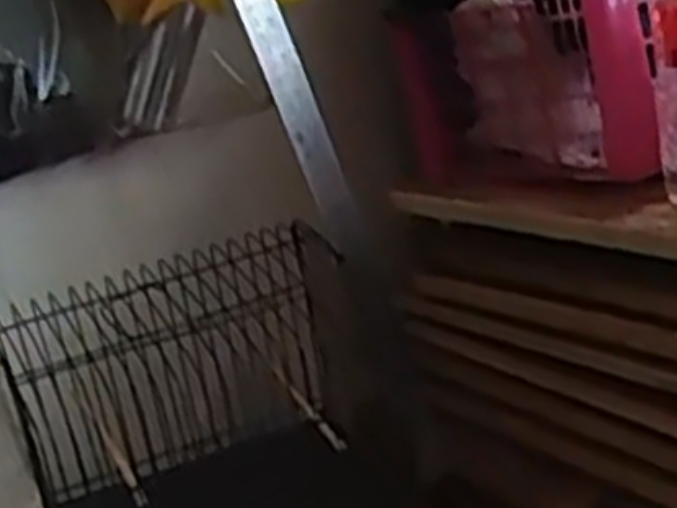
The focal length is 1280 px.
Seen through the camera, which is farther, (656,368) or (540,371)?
(540,371)

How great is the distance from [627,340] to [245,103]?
38.4 cm

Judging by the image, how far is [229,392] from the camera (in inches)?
37.61

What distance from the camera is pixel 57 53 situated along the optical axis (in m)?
0.897

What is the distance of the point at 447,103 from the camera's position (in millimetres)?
1075

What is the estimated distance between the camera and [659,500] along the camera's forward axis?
901 millimetres

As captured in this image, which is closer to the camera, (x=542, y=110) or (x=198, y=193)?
(x=542, y=110)

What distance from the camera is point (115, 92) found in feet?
3.145

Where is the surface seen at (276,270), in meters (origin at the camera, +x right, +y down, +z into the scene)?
(-0.044, 0.012, 0.937)

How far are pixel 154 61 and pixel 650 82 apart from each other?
0.357 meters

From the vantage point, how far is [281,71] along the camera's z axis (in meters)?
0.849

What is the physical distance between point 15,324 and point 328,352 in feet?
0.742

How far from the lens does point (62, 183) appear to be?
95.0 centimetres

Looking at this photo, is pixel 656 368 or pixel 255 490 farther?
pixel 255 490

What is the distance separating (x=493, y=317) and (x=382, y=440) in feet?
0.418

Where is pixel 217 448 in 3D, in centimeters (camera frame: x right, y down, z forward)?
(-9.3, 15.0, 99.0)

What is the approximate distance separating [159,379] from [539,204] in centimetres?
29.4

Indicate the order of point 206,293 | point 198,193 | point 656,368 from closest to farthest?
1. point 656,368
2. point 206,293
3. point 198,193

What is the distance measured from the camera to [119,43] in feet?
3.020

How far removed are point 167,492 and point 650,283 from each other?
40.0 centimetres

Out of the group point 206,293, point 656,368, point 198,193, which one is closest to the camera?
point 656,368

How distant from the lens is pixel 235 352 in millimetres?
930

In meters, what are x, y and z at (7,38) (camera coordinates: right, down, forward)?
(-0.215, -0.140, 0.874)
